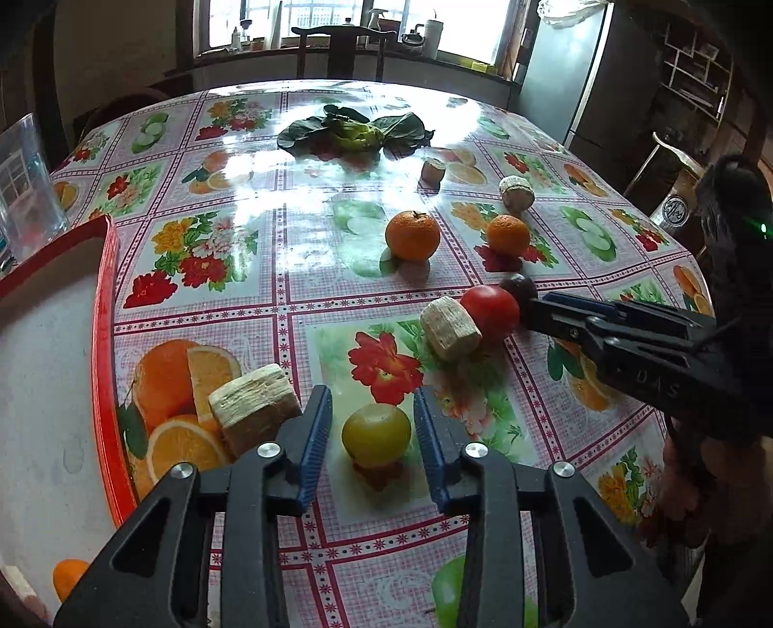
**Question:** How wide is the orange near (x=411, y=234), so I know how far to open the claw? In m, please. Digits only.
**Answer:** 0.035

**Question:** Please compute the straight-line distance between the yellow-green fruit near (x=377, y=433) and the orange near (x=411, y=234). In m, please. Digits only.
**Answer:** 0.120

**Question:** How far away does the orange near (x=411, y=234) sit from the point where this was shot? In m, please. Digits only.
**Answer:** 0.176

